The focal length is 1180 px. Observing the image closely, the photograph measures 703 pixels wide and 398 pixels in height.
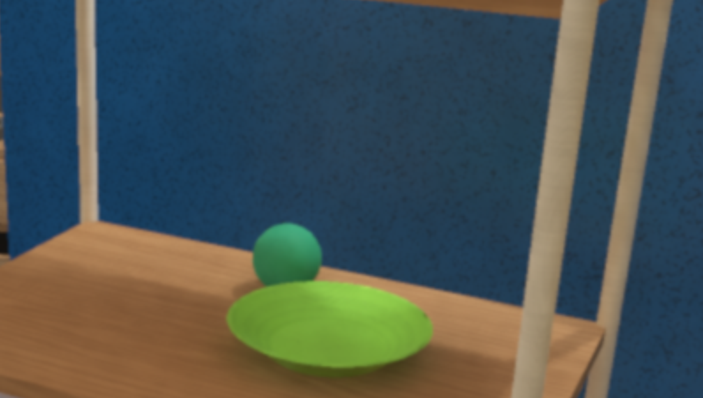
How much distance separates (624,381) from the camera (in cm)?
102.0

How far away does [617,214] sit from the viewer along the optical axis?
0.918 m

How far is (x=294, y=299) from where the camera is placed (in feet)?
3.011

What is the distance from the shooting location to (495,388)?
2.731 ft

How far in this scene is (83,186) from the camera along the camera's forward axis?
1.089 m

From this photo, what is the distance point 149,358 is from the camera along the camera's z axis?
0.837 meters

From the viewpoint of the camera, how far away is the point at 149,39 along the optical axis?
1234 mm
